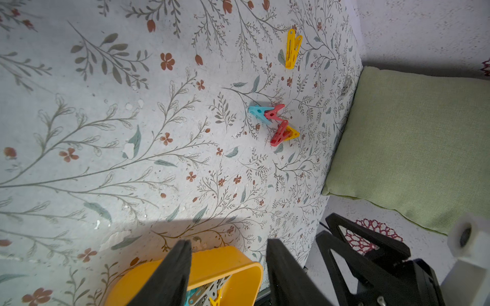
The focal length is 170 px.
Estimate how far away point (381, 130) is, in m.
0.494
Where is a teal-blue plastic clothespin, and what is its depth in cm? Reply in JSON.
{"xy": [257, 111], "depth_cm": 27.5}
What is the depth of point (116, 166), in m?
0.176
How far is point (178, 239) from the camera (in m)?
0.250
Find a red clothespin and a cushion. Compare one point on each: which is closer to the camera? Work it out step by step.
Red clothespin: at (283, 134), depth ≈ 35.0 cm
Cushion: at (411, 162), depth ≈ 46.0 cm
Depths: 35.0 < 46.0
Closer to the camera: red clothespin
